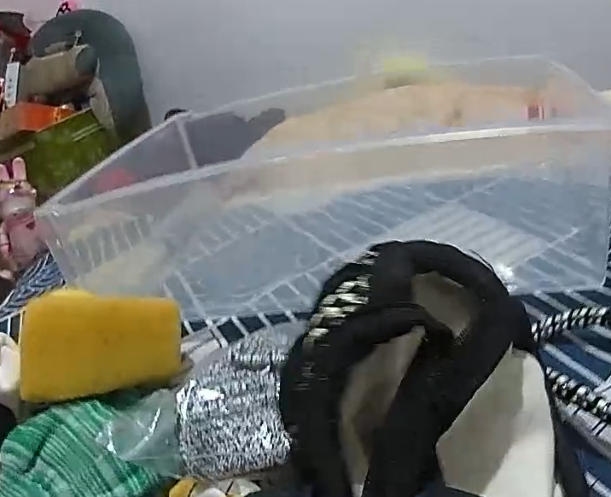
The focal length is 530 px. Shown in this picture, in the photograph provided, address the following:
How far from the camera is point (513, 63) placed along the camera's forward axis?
0.944 ft

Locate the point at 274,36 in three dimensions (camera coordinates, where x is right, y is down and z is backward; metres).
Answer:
(-0.108, -0.673, -1.578)

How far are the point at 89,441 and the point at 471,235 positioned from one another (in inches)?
6.16

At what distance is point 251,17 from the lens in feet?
5.140

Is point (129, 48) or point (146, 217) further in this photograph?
point (129, 48)

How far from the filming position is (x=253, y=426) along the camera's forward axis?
13.9cm

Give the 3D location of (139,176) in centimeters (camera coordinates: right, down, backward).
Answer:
(-10.2, -4.6, -31.2)

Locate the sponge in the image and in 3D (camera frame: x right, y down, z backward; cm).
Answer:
(97, 343), at (-7.8, 3.3, -18.5)

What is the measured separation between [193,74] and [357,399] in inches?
70.26

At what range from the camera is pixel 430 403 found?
9.2 centimetres

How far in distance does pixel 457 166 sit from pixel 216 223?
9.8cm

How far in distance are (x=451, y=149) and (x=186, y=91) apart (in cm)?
172.9

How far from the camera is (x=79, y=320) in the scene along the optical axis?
0.605ft

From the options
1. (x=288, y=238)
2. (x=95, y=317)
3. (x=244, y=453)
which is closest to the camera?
(x=244, y=453)

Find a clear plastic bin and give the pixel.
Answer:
(336, 202)

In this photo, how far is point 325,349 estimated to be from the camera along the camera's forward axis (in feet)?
0.321

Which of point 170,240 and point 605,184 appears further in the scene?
point 170,240

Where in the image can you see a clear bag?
(234, 407)

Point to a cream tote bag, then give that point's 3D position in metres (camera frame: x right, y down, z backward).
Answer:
(507, 441), at (0.043, 0.041, -0.102)

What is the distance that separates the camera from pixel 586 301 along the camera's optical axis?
186 mm

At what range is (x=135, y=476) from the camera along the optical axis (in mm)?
154
